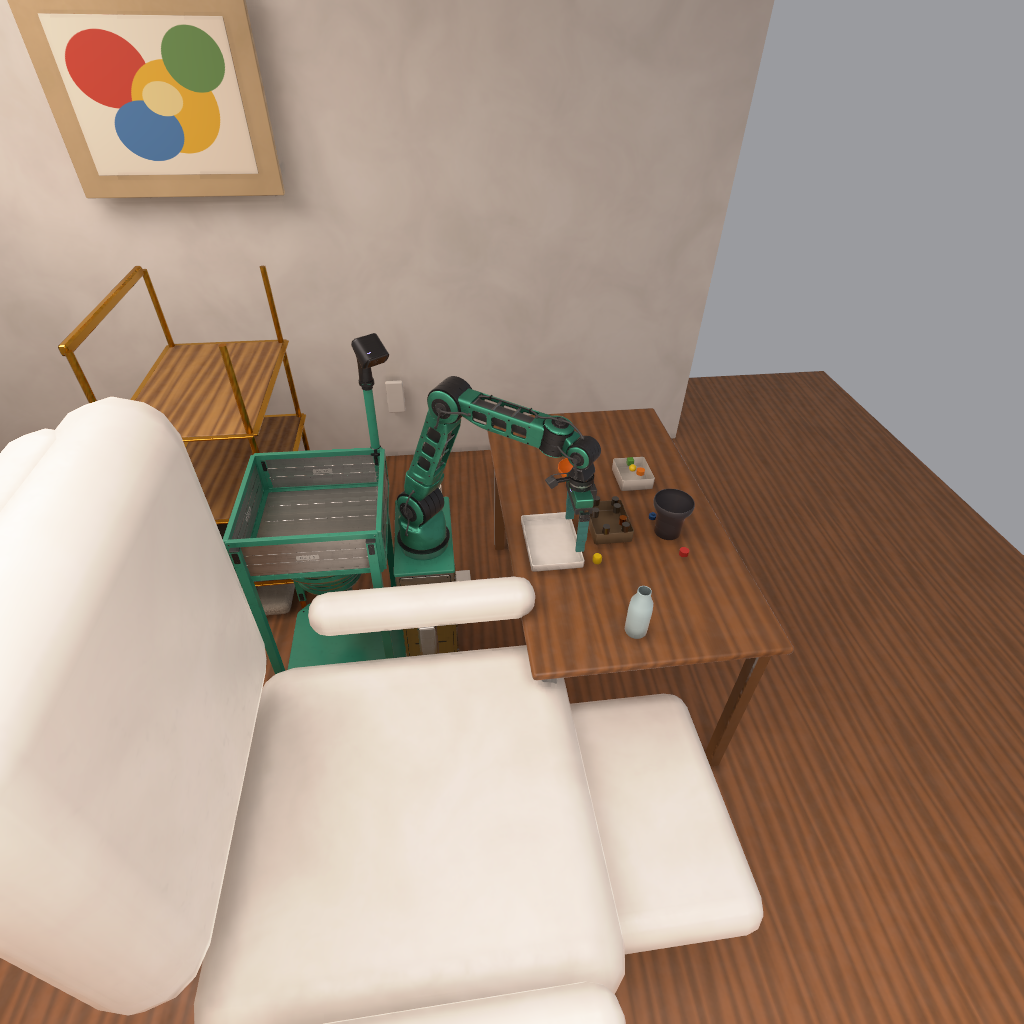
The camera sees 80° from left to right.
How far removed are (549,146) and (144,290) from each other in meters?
2.11

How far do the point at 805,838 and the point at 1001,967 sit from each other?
0.60 meters

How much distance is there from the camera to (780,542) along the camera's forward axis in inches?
130.99

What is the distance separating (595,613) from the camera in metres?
1.92

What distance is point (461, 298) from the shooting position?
328.6cm

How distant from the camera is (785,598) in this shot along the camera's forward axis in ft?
9.91

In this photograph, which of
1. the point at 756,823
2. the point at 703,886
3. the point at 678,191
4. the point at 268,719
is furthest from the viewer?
the point at 678,191

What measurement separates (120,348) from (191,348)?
77.5 cm

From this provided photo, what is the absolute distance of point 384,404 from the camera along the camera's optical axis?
3.64 metres

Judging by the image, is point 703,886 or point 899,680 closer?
point 703,886

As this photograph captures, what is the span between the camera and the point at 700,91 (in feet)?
9.21

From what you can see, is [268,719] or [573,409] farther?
[573,409]

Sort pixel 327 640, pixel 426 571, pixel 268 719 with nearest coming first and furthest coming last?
pixel 268 719 → pixel 426 571 → pixel 327 640

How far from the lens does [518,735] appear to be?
169.0 cm

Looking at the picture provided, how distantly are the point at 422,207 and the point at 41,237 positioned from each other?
177.1 cm

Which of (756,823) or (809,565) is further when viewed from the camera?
(809,565)

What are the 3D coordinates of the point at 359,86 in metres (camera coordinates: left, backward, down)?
(0.657, -2.629, -1.832)

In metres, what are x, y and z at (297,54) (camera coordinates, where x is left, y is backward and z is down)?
(0.890, -2.533, -1.898)

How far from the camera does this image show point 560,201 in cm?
303.5

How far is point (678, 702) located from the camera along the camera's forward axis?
2.01 metres

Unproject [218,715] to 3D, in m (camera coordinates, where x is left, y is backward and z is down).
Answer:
(0.620, -1.289, 0.430)

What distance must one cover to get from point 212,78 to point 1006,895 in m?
4.18

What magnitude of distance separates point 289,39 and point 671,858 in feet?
10.75
